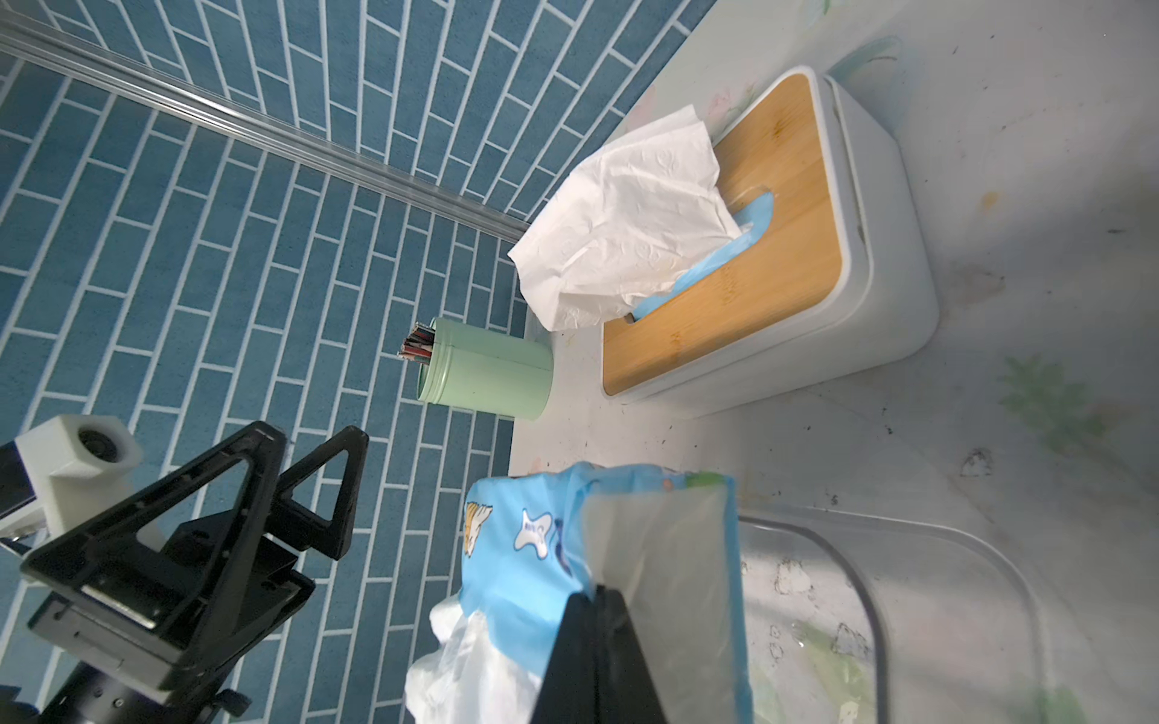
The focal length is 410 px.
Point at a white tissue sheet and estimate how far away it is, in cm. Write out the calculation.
Position in the image: (634, 219)
Edges: (520, 282), (718, 173)
Size in the image = √((718 - 520)² + (282 - 173)²) = 226 px
True size ≈ 12.2 cm
Distance from the camera = focal length × true size / size in the image = 410 × 12.2 / 226 = 22.1 cm
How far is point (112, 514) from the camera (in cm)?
14.7
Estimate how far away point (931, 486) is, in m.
0.175
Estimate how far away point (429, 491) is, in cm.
66.0
